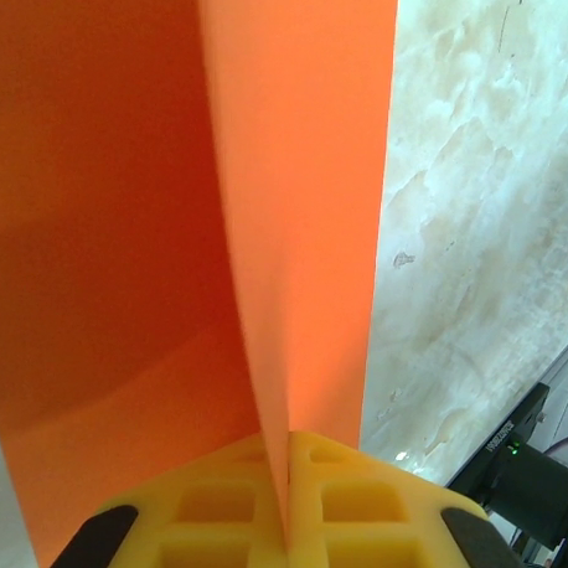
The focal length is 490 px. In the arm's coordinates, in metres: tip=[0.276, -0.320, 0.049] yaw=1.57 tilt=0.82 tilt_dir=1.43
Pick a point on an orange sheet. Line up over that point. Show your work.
Orange sheet: pixel (120, 223)
Where the gripper would land: (197, 381)
Gap right in the image ≈ -0.009 m
Gap up in the image ≈ 0.041 m
Image right, in the arm's axes = (cos(yaw), sin(yaw)) = (cos(1.57), sin(1.57)) = (0.001, 1.000)
Image up, in the arm's axes = (-sin(yaw), cos(yaw)) = (-1.000, 0.001)
Move = gap right × image right + gap up × image up = -0.009 × (0.001, 1.000) + 0.041 × (-1.000, 0.001) = (-0.041, -0.009) m
Target = tip + move = (0.276, -0.320) + (-0.041, -0.009) = (0.235, -0.329) m
Length of the move = √((-0.041)² + (-0.009)²) = 0.042 m
Lined up before the move (within 0.02 m)? 0.042 ≥ 0.02, so no
